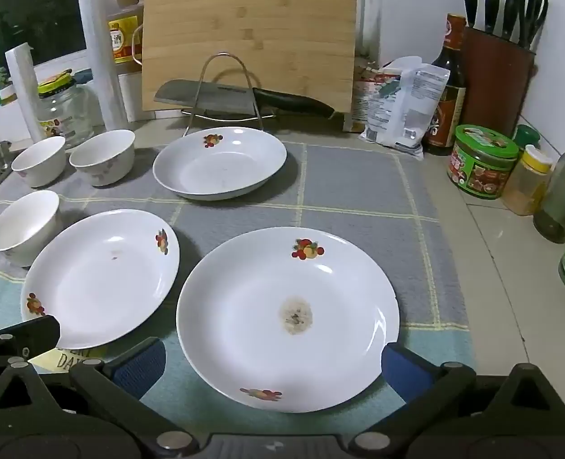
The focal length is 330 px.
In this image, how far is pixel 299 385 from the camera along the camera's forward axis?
0.227 meters

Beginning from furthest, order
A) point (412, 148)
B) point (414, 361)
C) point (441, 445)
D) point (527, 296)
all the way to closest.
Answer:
point (412, 148)
point (527, 296)
point (414, 361)
point (441, 445)

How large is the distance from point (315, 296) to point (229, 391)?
0.396ft

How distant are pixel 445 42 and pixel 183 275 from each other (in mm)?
495

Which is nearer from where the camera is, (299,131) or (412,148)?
(412,148)

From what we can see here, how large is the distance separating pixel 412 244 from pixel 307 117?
356 mm

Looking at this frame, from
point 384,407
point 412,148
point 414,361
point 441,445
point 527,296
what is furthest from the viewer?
point 412,148

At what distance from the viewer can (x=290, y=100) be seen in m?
0.486

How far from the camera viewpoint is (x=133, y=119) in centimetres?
62.8

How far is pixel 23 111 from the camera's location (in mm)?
519

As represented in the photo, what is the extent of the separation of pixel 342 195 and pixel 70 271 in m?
0.338

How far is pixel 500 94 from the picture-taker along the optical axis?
1.388 feet

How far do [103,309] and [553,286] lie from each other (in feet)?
1.636

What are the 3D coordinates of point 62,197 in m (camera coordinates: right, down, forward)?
(-0.334, -0.058, 0.431)

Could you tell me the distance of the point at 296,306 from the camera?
0.284 meters

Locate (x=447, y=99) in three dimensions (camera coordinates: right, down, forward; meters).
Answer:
(0.253, -0.207, 0.446)

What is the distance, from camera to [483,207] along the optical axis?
16.03 inches

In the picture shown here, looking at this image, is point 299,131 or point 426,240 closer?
point 426,240

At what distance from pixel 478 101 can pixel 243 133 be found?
381mm

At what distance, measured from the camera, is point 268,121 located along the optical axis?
1.948 ft

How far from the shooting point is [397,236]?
0.356m

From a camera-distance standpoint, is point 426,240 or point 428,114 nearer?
point 426,240

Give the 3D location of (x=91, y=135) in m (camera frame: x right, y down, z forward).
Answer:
(-0.394, -0.205, 0.596)
